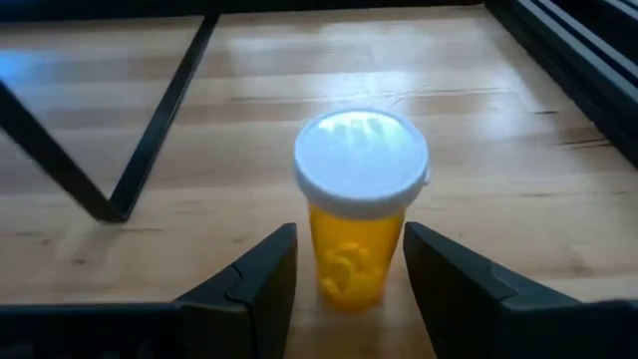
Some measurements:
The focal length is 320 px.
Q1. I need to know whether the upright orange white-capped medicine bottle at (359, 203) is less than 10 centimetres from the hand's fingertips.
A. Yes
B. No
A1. A. Yes

